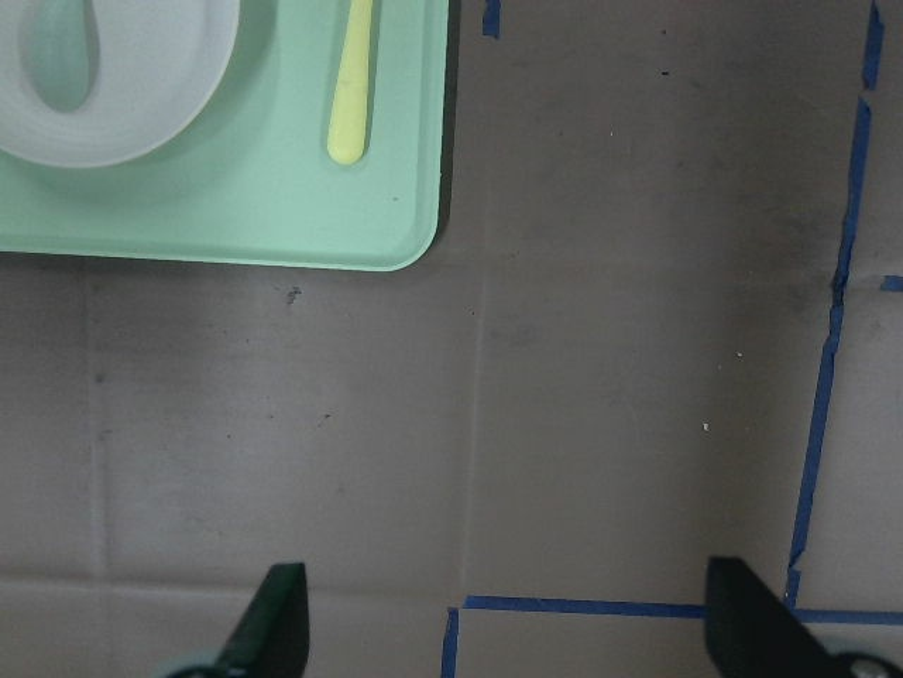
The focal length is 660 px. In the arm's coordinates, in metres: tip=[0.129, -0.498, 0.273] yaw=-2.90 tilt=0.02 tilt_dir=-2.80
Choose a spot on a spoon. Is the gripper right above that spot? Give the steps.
Spoon: at (61, 36)
Where the gripper would land: (467, 388)
Gap right in the image ≈ -0.234 m
Gap up in the image ≈ 0.219 m
Image right, in the arm's axes = (cos(yaw), sin(yaw)) = (cos(-2.90), sin(-2.90)) = (-0.971, -0.239)
Image up, in the arm's axes = (-sin(yaw), cos(yaw)) = (0.239, -0.971)
Move = gap right × image right + gap up × image up = -0.234 × (-0.971, -0.239) + 0.219 × (0.239, -0.971) = (0.280, -0.157) m
New position = tip + move = (0.129, -0.498) + (0.280, -0.157) = (0.409, -0.655) m
Length of the move = √(0.280² + (-0.157)²) = 0.321 m
Lined up (within 0.02 m)? 0.321 ≥ 0.02, so no
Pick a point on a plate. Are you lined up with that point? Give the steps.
Plate: at (164, 50)
Where the gripper would land: (467, 388)
Gap right in the image ≈ -0.175 m
Gap up in the image ≈ 0.210 m
Image right, in the arm's axes = (cos(yaw), sin(yaw)) = (cos(-2.90), sin(-2.90)) = (-0.971, -0.239)
Image up, in the arm's axes = (-sin(yaw), cos(yaw)) = (0.239, -0.971)
Move = gap right × image right + gap up × image up = -0.175 × (-0.971, -0.239) + 0.210 × (0.239, -0.971) = (0.220, -0.162) m
New position = tip + move = (0.129, -0.498) + (0.220, -0.162) = (0.349, -0.660) m
Length of the move = √(0.220² + (-0.162)²) = 0.273 m
Lined up (within 0.02 m)? 0.273 ≥ 0.02, so no
